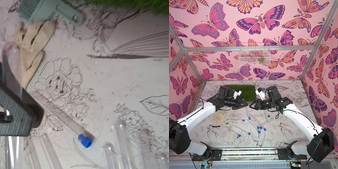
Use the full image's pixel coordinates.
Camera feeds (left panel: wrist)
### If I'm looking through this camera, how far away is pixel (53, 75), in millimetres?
Maybe 395 millimetres.

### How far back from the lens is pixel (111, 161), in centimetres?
I'd say 30.4 centimetres.

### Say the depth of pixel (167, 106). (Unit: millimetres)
About 300 millimetres from the camera.

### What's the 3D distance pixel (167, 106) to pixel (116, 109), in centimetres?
~6.1 centimetres

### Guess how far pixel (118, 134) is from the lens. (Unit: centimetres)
The camera is 31.2 centimetres from pixel (118, 134).

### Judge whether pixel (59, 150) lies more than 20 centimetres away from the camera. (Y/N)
Y

